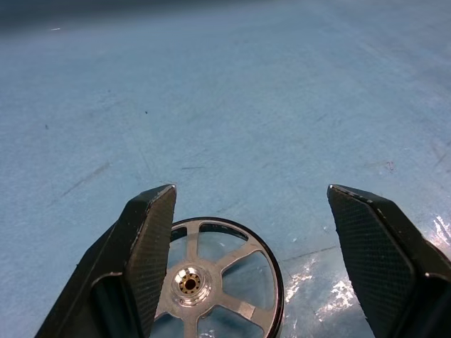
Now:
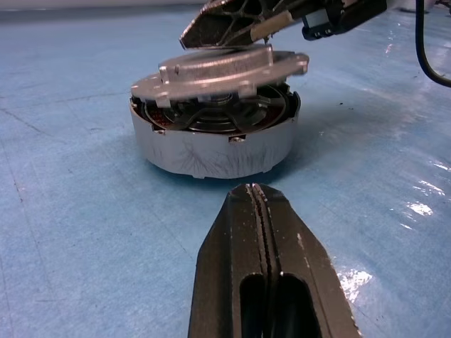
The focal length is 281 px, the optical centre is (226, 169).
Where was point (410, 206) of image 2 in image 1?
out of view
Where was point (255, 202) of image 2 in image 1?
on the gripper
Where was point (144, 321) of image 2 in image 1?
out of view
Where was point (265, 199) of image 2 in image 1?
on the gripper
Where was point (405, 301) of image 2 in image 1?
out of view
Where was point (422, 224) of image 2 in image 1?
out of view
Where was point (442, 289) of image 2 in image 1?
out of view
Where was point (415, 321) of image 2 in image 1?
out of view
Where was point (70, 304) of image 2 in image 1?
out of view
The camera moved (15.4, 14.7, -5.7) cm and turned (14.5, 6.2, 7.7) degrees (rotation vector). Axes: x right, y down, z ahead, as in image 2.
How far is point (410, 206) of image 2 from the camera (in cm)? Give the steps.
Same point in image 1: out of view, so can't triangulate
Depth ≈ 14.2 cm
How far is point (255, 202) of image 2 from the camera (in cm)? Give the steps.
Same point in image 1: it moves with the camera, so can't triangulate
Depth ≈ 8.3 cm
